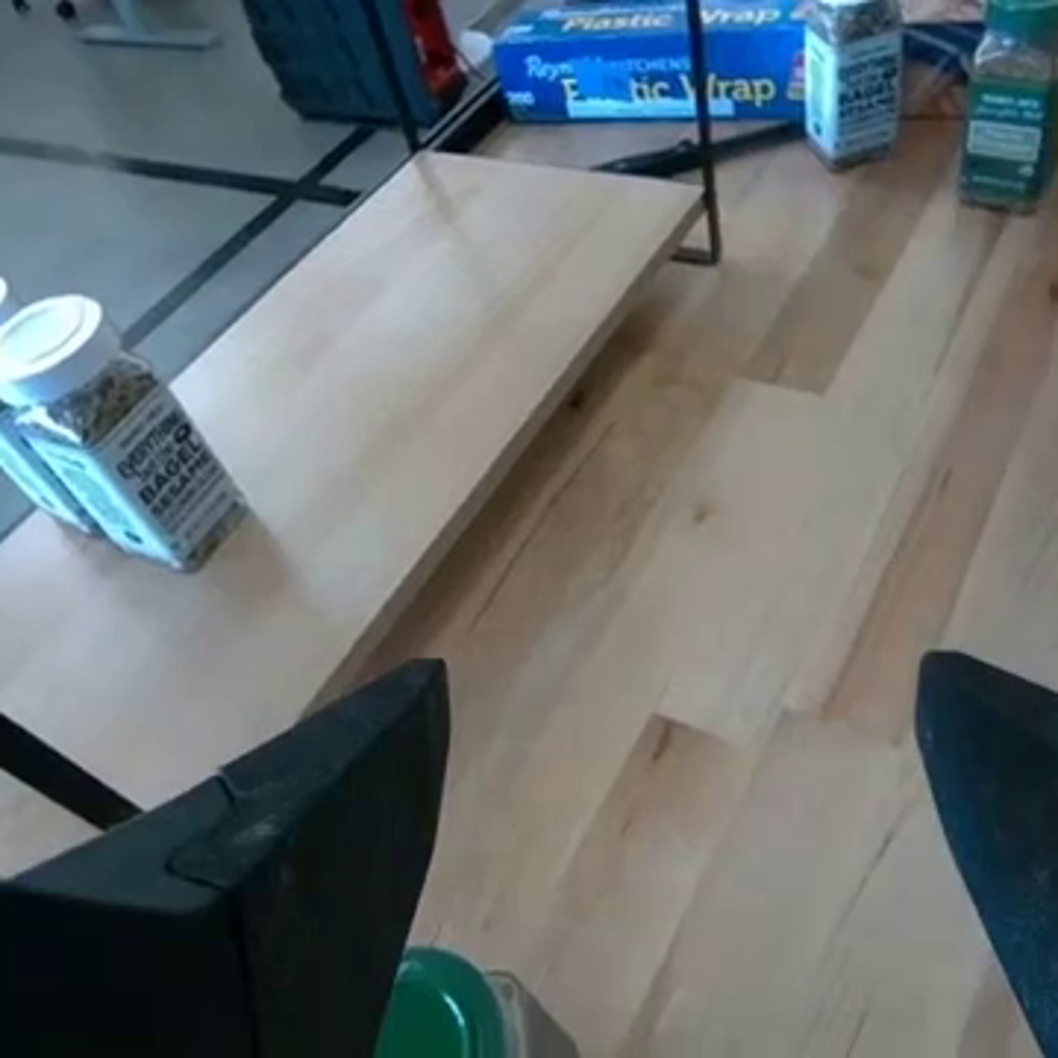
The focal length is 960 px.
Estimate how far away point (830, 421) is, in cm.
43.7
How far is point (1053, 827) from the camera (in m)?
0.080
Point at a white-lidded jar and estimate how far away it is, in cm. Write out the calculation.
Position in the image: (104, 424)
Endpoints: (14, 314), (208, 550)
Span in pixels = sqrt((208 - 14)**2 + (550 - 314)**2) = 306 px
Real span ~ 11.1 cm
Distance from the camera = focal length * real span / span in pixels = 960 * 11.1 / 306 = 34.8 cm
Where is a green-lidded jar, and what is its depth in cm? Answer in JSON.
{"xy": [1027, 69], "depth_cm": 45.1}
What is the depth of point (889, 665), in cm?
35.4
